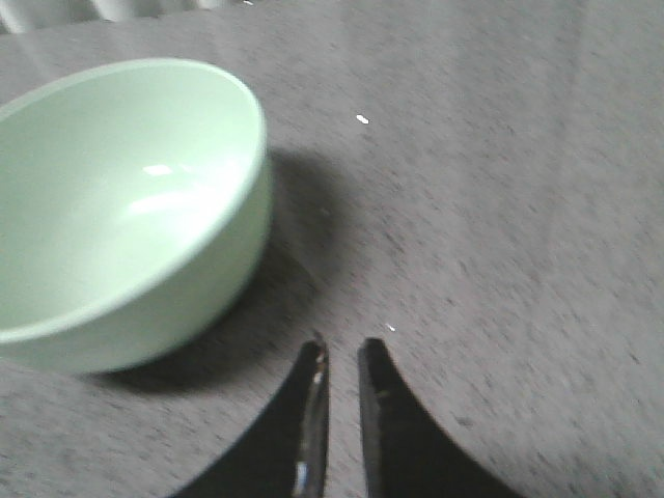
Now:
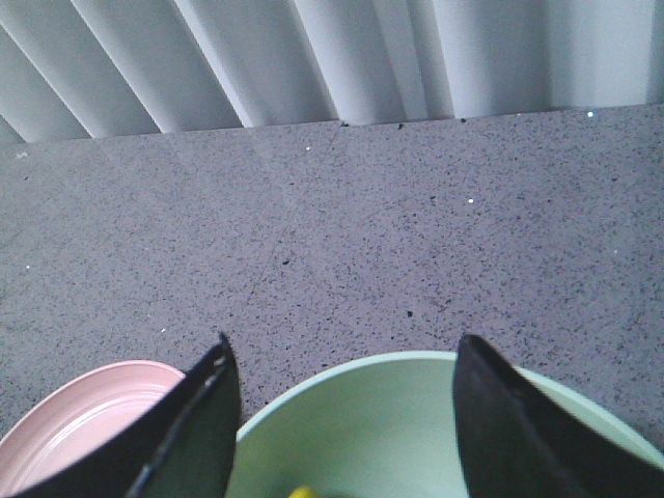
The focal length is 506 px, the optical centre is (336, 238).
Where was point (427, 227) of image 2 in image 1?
hidden
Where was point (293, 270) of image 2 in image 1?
hidden
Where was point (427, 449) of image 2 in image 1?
[144, 169]
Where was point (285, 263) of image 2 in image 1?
hidden
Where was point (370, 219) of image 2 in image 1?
hidden
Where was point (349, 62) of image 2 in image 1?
out of view
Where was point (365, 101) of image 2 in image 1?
out of view
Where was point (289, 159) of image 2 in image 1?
[61, 49]
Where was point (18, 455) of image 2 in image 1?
out of view
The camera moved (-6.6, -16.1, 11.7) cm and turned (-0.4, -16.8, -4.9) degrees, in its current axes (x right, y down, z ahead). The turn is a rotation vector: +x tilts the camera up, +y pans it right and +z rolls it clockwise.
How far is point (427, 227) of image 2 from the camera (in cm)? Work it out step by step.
Match in image 1: hidden, so can't triangulate
Estimated depth ≈ 41.1 cm
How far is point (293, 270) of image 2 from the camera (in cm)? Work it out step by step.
Match in image 1: hidden, so can't triangulate
Estimated depth ≈ 43.1 cm
